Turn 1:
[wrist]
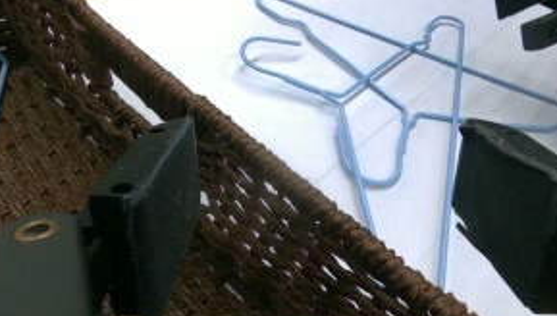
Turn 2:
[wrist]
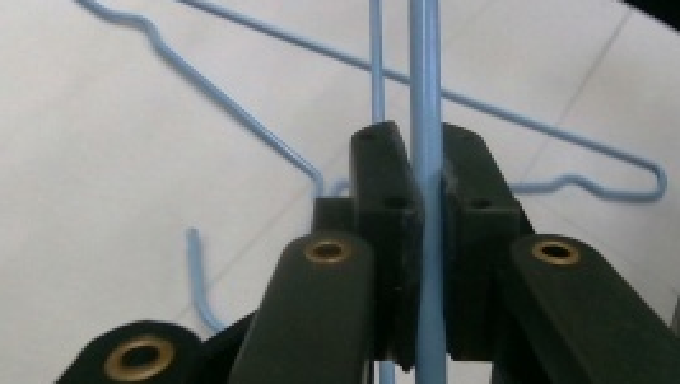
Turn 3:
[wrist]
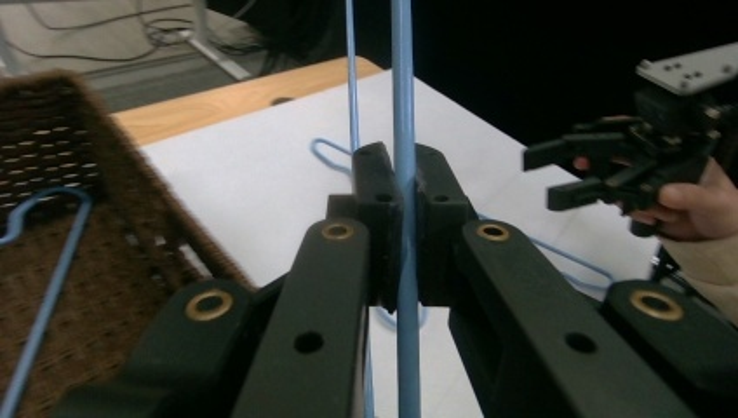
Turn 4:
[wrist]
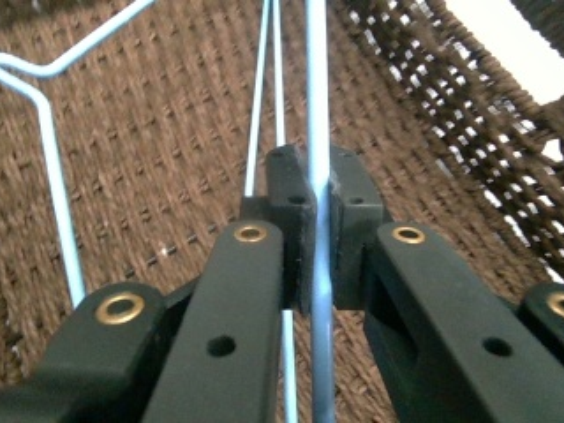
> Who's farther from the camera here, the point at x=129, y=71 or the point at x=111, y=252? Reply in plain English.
The point at x=129, y=71 is further.
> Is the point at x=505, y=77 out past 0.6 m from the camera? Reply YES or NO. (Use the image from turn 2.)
NO
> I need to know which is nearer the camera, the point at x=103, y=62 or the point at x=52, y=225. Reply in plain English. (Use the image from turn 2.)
The point at x=52, y=225, I think.
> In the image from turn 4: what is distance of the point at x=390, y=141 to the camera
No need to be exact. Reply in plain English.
Maybe 0.23 m.
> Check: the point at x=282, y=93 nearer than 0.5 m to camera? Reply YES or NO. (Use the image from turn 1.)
YES
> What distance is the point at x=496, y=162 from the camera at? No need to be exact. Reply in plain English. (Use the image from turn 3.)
It's about 0.55 m away.
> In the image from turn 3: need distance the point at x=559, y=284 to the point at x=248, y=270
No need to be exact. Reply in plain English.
Estimated: 0.30 m.
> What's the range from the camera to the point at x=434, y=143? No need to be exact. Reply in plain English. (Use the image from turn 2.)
That's 0.10 m.
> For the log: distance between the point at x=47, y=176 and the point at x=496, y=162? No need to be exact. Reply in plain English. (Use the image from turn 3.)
They're about 0.52 m apart.
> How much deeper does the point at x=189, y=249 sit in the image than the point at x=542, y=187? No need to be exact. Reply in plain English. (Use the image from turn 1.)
Estimated 0.18 m.
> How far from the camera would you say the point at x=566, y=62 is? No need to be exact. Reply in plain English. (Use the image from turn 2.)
The camera is 0.39 m from the point at x=566, y=62.
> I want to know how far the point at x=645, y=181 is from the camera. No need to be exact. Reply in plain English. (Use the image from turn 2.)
Close to 0.34 m.
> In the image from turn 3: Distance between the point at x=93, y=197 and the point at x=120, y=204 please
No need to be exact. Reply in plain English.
Roughly 0.05 m.
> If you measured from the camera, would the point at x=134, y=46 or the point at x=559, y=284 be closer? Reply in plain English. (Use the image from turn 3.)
Looks like the point at x=559, y=284.
